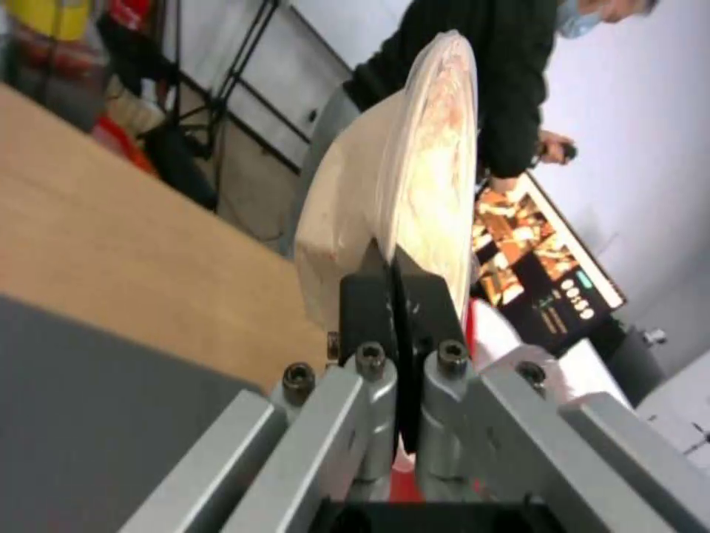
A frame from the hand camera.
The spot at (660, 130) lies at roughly 11ft from the camera.
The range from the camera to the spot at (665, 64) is 11ft.
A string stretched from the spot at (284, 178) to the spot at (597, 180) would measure 10ft.
